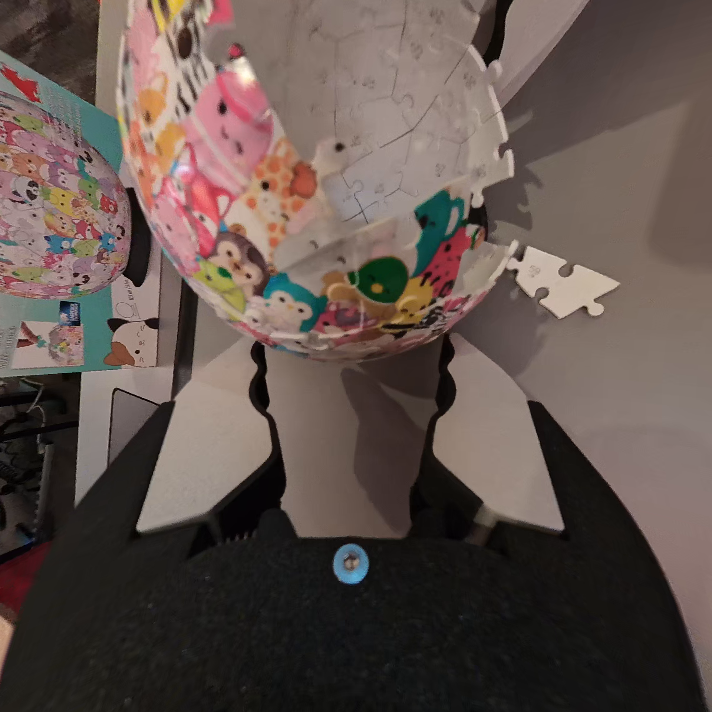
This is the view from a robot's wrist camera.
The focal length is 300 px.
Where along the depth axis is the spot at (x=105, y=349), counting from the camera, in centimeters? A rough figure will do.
24
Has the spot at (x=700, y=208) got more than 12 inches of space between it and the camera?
no
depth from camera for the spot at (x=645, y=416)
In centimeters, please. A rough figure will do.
13
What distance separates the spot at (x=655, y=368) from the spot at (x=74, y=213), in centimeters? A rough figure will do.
35
